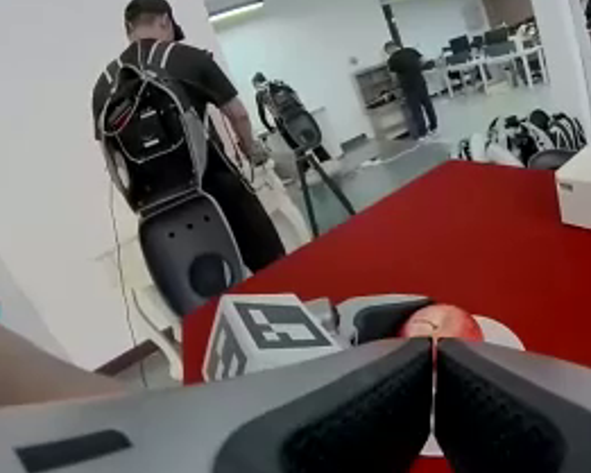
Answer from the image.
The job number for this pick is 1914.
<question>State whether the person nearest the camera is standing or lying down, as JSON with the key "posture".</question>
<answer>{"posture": "standing"}</answer>
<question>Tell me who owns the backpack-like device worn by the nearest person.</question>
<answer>Can't tell from the photo.</answer>
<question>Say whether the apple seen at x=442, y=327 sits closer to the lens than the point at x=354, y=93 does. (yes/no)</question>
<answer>yes</answer>
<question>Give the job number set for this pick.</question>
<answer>Job number 1914</answer>
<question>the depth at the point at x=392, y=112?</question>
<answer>15.7 feet</answer>
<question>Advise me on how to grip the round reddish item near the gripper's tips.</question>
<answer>Close the jaws gently around its sides so that it isn't bruised or squeezed out of the grip.</answer>
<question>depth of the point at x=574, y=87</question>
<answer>4.8 feet</answer>
